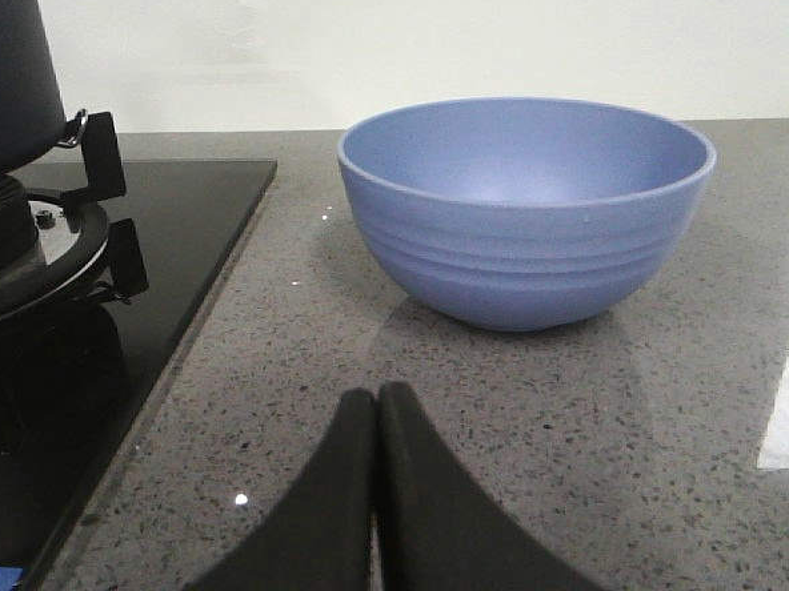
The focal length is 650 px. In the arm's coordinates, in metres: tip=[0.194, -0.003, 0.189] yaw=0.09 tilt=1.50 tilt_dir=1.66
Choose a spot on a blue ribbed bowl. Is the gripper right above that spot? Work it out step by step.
Blue ribbed bowl: at (529, 206)
Going straight down, the gripper lands: below the picture
Error right in the picture ≈ 0.048 m
Error up in the picture ≈ 0.099 m
Picture right, in the arm's axes = (cos(yaw), sin(yaw)) = (cos(0.09), sin(0.09)) = (0.996, 0.090)
Picture up, in the arm's axes = (-sin(yaw), cos(yaw)) = (-0.090, 0.996)
Move = error right · picture right + error up · picture up = 0.048 · (0.996, 0.090) + 0.099 · (-0.090, 0.996) = (0.039, 0.103) m
Goal = tip + move = (0.194, -0.003) + (0.039, 0.103) = (0.233, 0.100) m
Distance to move = √(0.039² + 0.103²) = 0.110 m
Lined up (within 0.02 m)? 0.110 ≥ 0.02, so no
